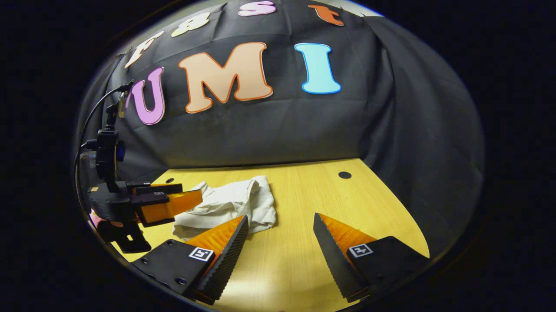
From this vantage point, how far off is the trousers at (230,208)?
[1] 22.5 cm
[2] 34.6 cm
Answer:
[2]
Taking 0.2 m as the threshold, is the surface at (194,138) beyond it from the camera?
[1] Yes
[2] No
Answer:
[1]
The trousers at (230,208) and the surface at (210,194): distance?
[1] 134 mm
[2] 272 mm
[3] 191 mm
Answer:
[1]
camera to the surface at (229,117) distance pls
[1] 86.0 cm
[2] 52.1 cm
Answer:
[2]
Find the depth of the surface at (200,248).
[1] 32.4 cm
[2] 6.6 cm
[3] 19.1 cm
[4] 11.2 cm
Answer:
[2]
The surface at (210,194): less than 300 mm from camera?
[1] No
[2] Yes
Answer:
[1]
